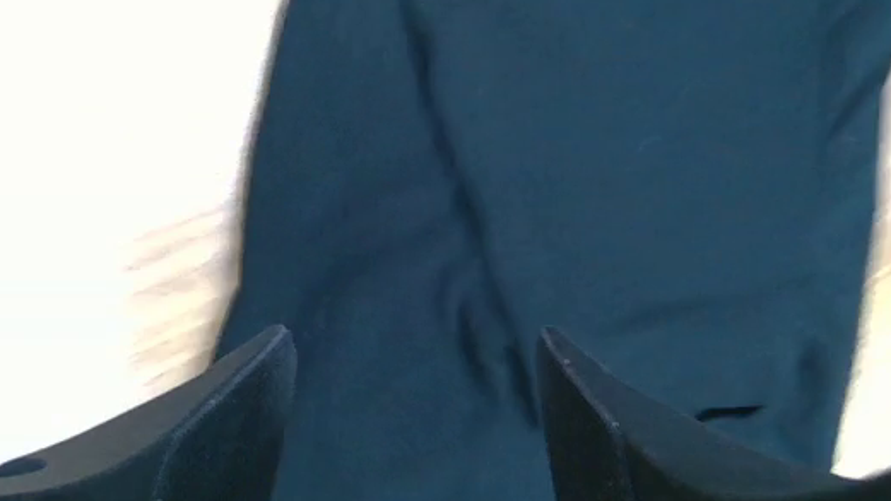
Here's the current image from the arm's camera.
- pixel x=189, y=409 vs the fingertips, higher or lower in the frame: lower
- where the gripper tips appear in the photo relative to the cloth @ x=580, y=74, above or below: below
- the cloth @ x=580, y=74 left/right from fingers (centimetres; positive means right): 6
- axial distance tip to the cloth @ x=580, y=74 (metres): 0.15
